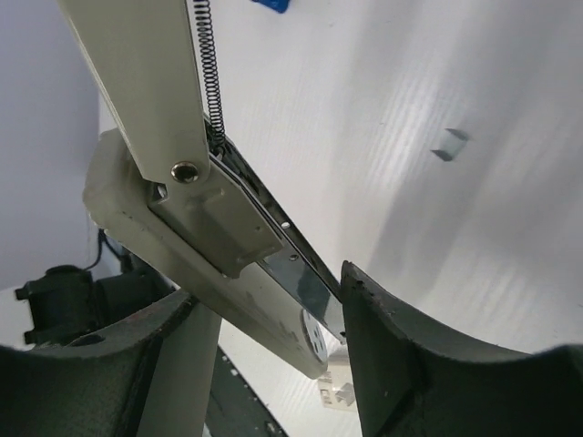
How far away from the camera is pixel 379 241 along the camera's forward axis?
0.210 m

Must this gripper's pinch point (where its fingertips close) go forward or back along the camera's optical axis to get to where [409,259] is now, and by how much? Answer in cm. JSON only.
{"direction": "forward", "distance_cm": 4.8}

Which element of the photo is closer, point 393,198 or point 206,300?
point 206,300

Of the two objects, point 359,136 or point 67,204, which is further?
point 67,204

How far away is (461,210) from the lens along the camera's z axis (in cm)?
17.3

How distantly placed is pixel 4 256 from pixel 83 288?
373 mm

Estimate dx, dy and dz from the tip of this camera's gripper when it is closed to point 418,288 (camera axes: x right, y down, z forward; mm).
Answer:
(74, 16, 46)

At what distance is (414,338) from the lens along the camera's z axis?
75 mm

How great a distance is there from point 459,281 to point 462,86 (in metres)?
0.094

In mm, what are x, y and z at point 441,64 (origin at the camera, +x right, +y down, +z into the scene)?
(72, -76, 170)

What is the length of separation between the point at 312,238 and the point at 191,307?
0.159m

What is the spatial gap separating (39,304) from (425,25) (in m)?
0.436

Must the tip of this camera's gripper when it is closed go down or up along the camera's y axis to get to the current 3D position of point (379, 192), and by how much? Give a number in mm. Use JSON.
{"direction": "up", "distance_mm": 37}

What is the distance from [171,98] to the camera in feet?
0.231

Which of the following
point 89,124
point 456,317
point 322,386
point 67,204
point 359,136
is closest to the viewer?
point 456,317

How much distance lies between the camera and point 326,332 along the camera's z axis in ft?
0.818

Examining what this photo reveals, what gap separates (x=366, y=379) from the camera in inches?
3.99

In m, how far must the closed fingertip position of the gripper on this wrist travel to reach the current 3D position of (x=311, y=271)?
0.024

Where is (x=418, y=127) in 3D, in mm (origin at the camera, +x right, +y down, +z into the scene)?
(65, -48, 183)

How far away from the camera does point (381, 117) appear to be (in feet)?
0.650

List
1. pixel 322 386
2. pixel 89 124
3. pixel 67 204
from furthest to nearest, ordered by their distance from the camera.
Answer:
1. pixel 67 204
2. pixel 89 124
3. pixel 322 386

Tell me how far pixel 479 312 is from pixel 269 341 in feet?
0.367

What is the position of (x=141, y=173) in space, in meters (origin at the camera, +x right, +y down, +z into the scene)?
(-0.034, -0.011, 0.081)

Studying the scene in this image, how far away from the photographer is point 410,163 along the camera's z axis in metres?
0.189

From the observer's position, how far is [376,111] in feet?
0.654

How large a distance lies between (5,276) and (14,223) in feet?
0.380

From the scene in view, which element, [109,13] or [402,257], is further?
[402,257]
